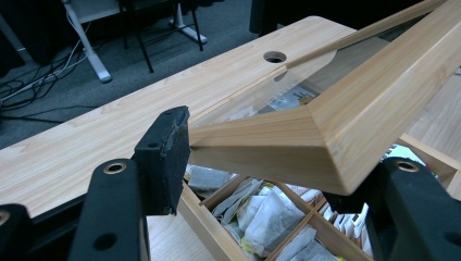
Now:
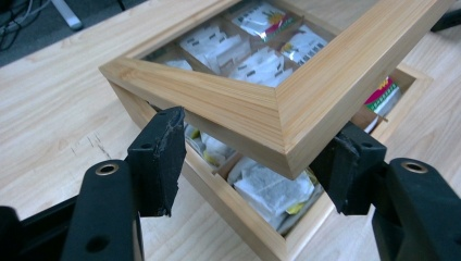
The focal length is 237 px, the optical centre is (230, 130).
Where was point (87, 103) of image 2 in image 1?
hidden
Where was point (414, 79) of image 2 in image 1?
[456, 171]
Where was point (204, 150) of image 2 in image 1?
[242, 237]
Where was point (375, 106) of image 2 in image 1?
hidden
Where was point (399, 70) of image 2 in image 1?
[437, 159]
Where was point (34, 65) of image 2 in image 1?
[75, 129]
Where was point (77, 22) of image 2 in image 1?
[107, 75]
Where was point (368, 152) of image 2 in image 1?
on the gripper
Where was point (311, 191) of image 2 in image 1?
out of view
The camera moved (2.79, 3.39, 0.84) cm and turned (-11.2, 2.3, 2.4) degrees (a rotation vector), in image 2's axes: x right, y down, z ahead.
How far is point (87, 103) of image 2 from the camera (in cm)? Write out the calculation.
Match in image 1: hidden, so can't triangulate
Depth ≈ 30.7 cm
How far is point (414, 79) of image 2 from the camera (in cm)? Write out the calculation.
Match in image 1: (456, 171)
Lens distortion: small
Without the rotation = (456, 171) rotated by (11.2, -2.3, -2.4) degrees = (437, 115)
Disparity in y = 115 - 79 = 36 px
Pixels from centre = 115 - 130 = -15 px
Depth = (focal length × move down - pixels from centre × move ahead) / disparity = (237 × 3.39 - (-15) × 0.84) / 36 = (803.43 - (-12.6)) / 36 = 816.03 / 36 = 22.7 cm
